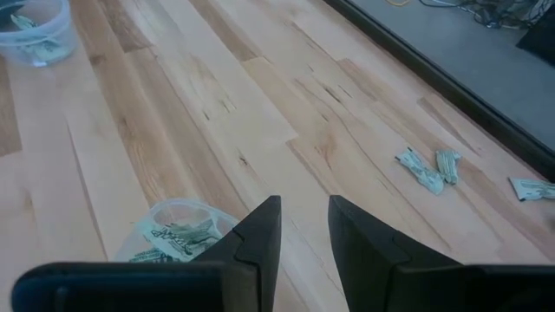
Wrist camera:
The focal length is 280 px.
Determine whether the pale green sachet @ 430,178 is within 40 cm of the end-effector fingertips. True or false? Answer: true
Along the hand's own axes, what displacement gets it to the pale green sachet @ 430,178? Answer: right: 15.7 cm, down: 7.6 cm, forward: 18.8 cm
